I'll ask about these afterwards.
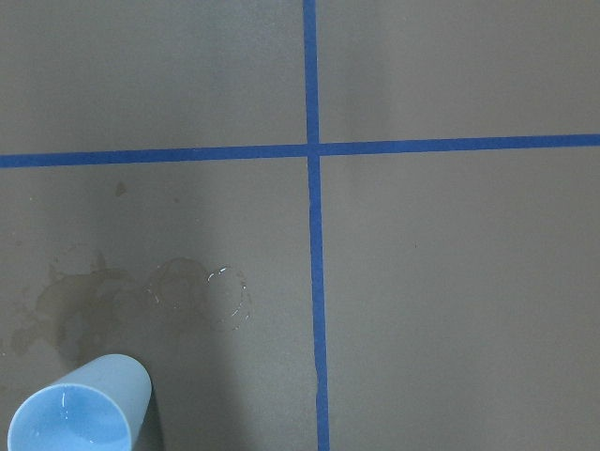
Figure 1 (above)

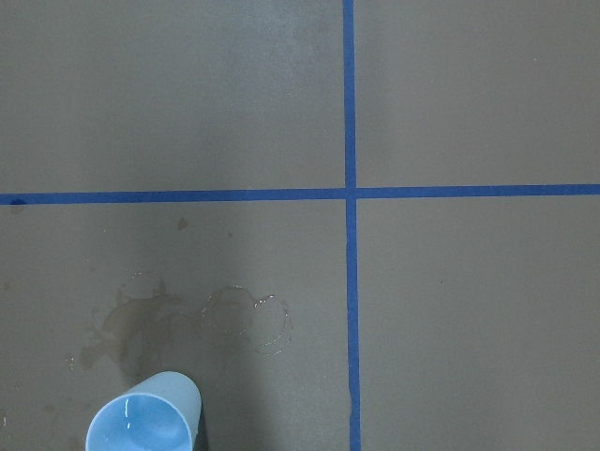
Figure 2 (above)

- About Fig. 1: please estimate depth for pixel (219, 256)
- 35.3 cm
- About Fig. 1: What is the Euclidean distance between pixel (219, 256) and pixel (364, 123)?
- 15.9 cm
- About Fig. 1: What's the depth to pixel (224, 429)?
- 36.3 cm
